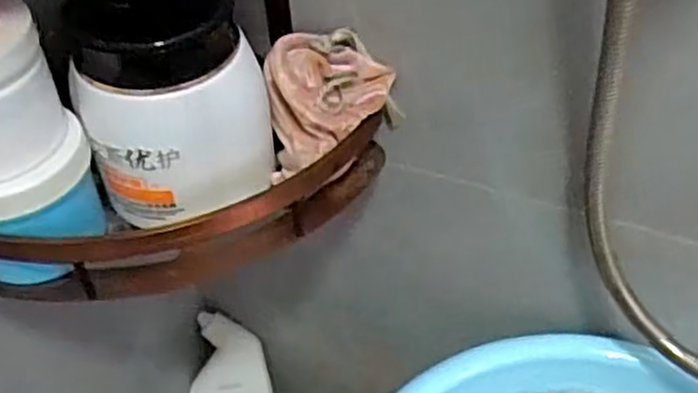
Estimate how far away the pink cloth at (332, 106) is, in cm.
46.9
